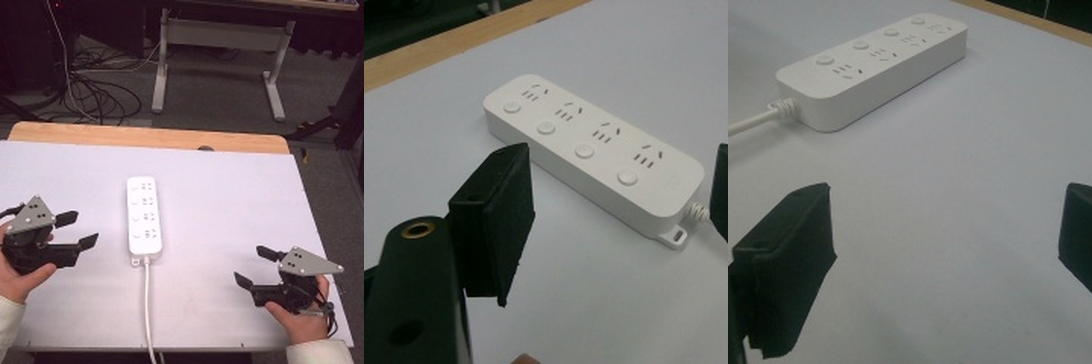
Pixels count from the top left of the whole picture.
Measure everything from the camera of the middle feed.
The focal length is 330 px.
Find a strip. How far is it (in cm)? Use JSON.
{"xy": [593, 143], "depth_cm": 26.9}
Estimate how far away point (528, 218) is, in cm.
10.3
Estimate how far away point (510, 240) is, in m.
0.09
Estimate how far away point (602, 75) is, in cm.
38.1
